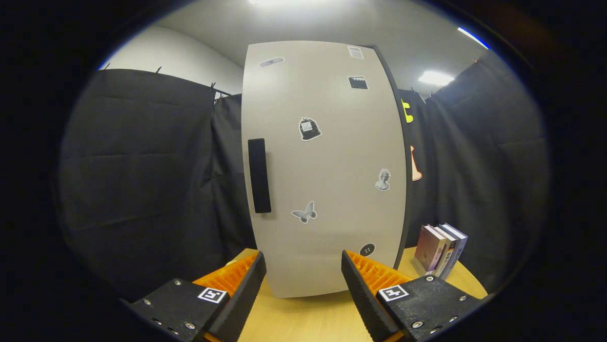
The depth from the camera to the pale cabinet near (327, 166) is 30.4 centimeters.
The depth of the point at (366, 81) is 30.9 centimeters.
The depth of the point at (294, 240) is 29.9 centimeters.
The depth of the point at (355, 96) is 30.7 centimeters.
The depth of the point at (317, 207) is 30.3 centimeters.
